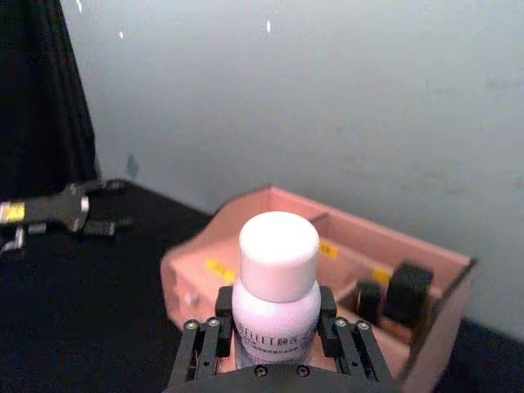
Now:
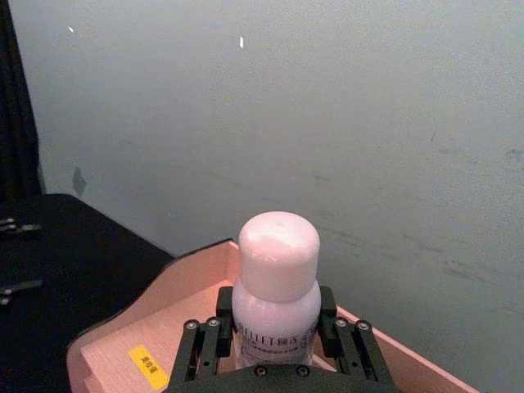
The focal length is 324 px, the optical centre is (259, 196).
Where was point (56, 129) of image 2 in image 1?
[109, 124]
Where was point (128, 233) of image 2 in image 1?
[179, 204]
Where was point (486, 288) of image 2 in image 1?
[481, 198]
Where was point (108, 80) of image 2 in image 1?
[155, 74]
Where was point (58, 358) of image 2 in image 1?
[145, 285]
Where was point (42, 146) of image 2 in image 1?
[98, 140]
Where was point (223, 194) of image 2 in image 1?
[261, 156]
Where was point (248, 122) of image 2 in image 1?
[278, 91]
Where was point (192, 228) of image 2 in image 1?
[235, 191]
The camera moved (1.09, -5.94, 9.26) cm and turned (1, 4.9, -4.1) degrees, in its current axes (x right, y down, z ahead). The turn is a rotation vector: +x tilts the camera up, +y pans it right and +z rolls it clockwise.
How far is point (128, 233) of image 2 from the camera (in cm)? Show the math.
Same point in image 1: (179, 204)
Lens distortion: small
With the camera's turn undone = (179, 204) rotated by (-1, -4.9, 4.1) degrees = (148, 203)
Parallax in y = 203 - 233 = -30 px
Pixels from centre = 203 - 196 = 7 px
Depth = (focal length · move down - pixels from centre · move ahead) / parallax = (324 · (-5.94) - 7 · 9.26) / (-30) = (-1924.56 - 64.82) / (-30) = -1989.38 / (-30) = 66.3 cm
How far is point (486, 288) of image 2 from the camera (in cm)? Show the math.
Same point in image 1: (481, 198)
Lens distortion: small
With the camera's turn undone = (481, 198) rotated by (-1, -4.9, 4.1) degrees = (442, 218)
Parallax in y = 218 - 288 = -70 px
Pixels from centre = 218 - 196 = 22 px
Depth = (focal length · move down - pixels from centre · move ahead) / parallax = (324 · (-5.94) - 22 · 9.26) / (-70) = (-1924.56 - 203.72) / (-70) = -2128.28 / (-70) = 30.4 cm
